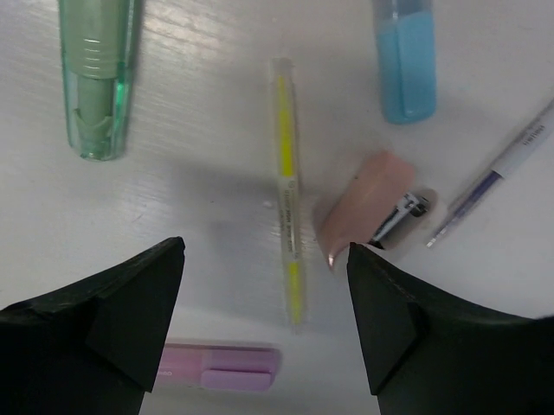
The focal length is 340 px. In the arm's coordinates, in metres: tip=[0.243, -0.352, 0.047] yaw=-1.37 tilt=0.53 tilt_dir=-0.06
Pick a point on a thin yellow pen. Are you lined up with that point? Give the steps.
Thin yellow pen: pixel (286, 190)
Going straight down, the gripper lands at: (256, 220)
Gap right in the picture: about 0.016 m
Gap up in the picture: about 0.016 m
Picture right, in the arm's axes = (cos(yaw), sin(yaw)) = (cos(-1.37), sin(-1.37)) = (0.199, -0.980)
Picture up, in the arm's axes = (-sin(yaw), cos(yaw)) = (0.980, 0.199)
Move = gap right * picture right + gap up * picture up = 0.016 * (0.199, -0.980) + 0.016 * (0.980, 0.199) = (0.019, -0.012) m
New position = tip + move = (0.243, -0.352) + (0.019, -0.012) = (0.262, -0.364) m
Distance to move = sqrt(0.019^2 + (-0.012)^2) = 0.022 m
Lined up (within 0.02 m)? 0.022 >= 0.02, so no
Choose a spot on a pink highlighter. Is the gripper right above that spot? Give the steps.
Pink highlighter: pixel (216, 379)
Going straight down, the gripper lands at: (256, 220)
Gap right in the picture: about -0.026 m
Gap up in the picture: about -0.095 m
Picture right, in the arm's axes = (cos(yaw), sin(yaw)) = (cos(-1.37), sin(-1.37)) = (0.199, -0.980)
Picture up, in the arm's axes = (-sin(yaw), cos(yaw)) = (0.980, 0.199)
Move = gap right * picture right + gap up * picture up = -0.026 * (0.199, -0.980) + (-0.095) * (0.980, 0.199) = (-0.098, 0.007) m
New position = tip + move = (0.243, -0.352) + (-0.098, 0.007) = (0.145, -0.345) m
Distance to move = sqrt((-0.098)^2 + 0.007^2) = 0.098 m
Lined up (within 0.02 m)? 0.098 >= 0.02, so no
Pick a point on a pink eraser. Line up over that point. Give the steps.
Pink eraser: pixel (363, 208)
Going straight down, the gripper lands at: (256, 220)
Gap right in the picture: about 0.049 m
Gap up in the picture: about 0.014 m
Picture right, in the arm's axes = (cos(yaw), sin(yaw)) = (cos(-1.37), sin(-1.37)) = (0.199, -0.980)
Picture up, in the arm's axes = (-sin(yaw), cos(yaw)) = (0.980, 0.199)
Move = gap right * picture right + gap up * picture up = 0.049 * (0.199, -0.980) + 0.014 * (0.980, 0.199) = (0.023, -0.045) m
New position = tip + move = (0.243, -0.352) + (0.023, -0.045) = (0.266, -0.397) m
Distance to move = sqrt(0.023^2 + (-0.045)^2) = 0.051 m
Lined up already (within 0.02 m)? 0.051 >= 0.02, so no
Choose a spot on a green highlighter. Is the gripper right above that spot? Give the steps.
Green highlighter: pixel (95, 78)
Going straight down, the gripper lands at: (256, 220)
Gap right in the picture: about -0.064 m
Gap up in the picture: about 0.070 m
Picture right, in the arm's axes = (cos(yaw), sin(yaw)) = (cos(-1.37), sin(-1.37)) = (0.199, -0.980)
Picture up, in the arm's axes = (-sin(yaw), cos(yaw)) = (0.980, 0.199)
Move = gap right * picture right + gap up * picture up = -0.064 * (0.199, -0.980) + 0.070 * (0.980, 0.199) = (0.056, 0.077) m
New position = tip + move = (0.243, -0.352) + (0.056, 0.077) = (0.299, -0.275) m
Distance to move = sqrt(0.056^2 + 0.077^2) = 0.095 m
Lined up (within 0.02 m)? 0.095 >= 0.02, so no
